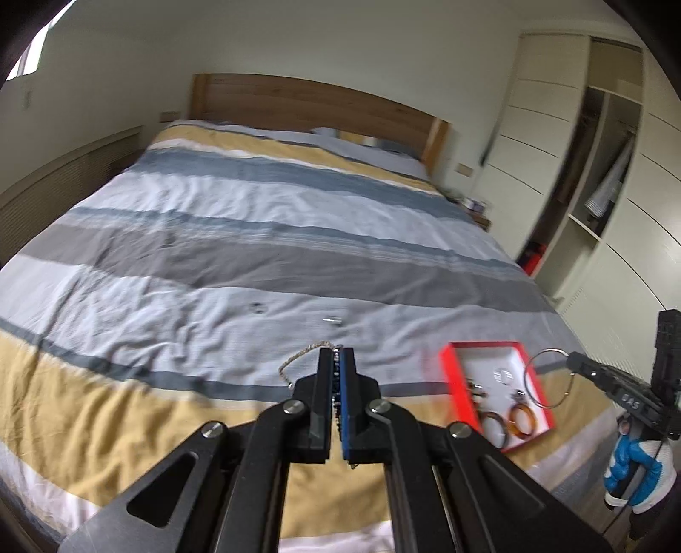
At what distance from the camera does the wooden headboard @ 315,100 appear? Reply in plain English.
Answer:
I'd estimate 1.40 meters.
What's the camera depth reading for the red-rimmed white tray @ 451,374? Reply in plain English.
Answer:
About 0.38 meters.
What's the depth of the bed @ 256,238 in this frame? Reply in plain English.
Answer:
Roughly 0.56 meters.
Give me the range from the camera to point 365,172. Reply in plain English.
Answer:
The camera is 1.28 meters from point 365,172.
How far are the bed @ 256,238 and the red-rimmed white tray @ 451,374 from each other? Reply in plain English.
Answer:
My estimate is 0.48 meters.
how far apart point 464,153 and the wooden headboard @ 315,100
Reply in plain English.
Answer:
My estimate is 1.25 meters.
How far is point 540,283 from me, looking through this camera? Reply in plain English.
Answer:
Looks like 1.44 meters.
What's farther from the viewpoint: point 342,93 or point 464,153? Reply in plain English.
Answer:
Point 464,153, by depth.
